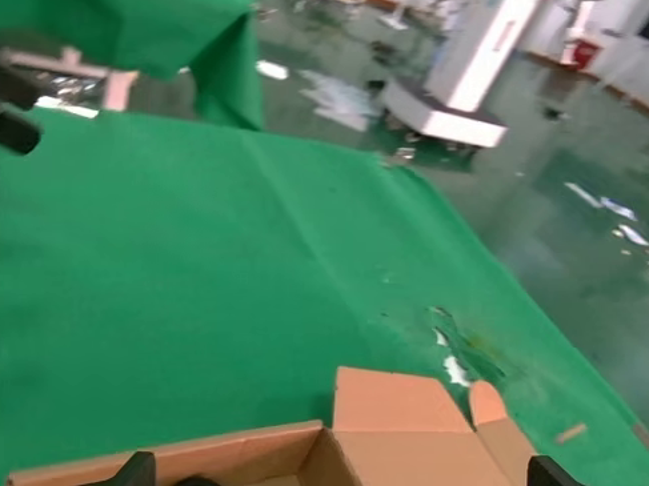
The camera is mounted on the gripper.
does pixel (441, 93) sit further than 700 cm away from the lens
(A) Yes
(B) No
(B)
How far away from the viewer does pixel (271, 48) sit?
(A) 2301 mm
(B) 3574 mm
(B)
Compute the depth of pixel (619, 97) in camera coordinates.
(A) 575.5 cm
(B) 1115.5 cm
(A)
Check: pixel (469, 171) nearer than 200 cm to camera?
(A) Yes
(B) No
(B)
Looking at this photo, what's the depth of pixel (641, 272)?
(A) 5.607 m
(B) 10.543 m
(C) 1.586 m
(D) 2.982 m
(D)
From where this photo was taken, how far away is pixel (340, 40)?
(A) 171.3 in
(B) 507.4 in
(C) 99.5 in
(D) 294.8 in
(A)
